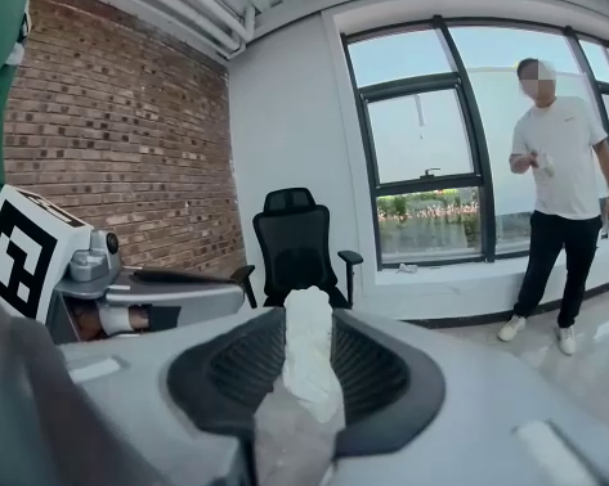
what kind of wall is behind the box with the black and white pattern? a brick wall
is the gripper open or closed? closed on something white and crumpled
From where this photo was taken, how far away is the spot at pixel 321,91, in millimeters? 1189
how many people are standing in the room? just one
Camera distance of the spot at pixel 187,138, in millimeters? 1182
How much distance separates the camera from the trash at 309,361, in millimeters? 110
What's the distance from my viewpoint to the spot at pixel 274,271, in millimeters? 1292
